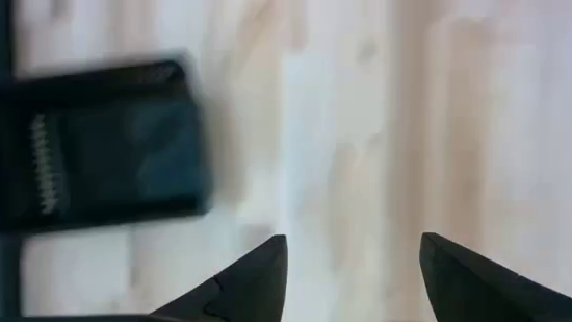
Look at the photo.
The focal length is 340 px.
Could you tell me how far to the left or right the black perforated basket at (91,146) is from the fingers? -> 20.6 centimetres left
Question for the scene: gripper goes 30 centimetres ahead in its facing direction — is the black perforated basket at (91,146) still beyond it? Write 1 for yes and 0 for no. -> 0
